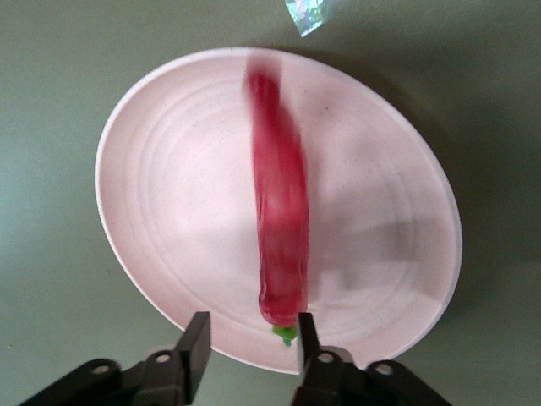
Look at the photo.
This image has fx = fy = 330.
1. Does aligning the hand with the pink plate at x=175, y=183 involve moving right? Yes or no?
No.
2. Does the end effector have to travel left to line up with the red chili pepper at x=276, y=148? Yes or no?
No.
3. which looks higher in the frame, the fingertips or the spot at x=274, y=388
The fingertips are higher in the frame.
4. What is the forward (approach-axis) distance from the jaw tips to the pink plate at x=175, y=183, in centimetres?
Depth-wise, along the approach, the pink plate at x=175, y=183 lies in front of the fingers by 3.4 cm.
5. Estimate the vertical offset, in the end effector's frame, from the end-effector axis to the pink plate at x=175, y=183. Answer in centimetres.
For the arm to point straight at the pink plate at x=175, y=183, its up/down shift in the gripper frame is 7.3 cm up.
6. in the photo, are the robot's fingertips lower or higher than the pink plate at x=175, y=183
In the photo, the robot's fingertips appear lower than the pink plate at x=175, y=183.
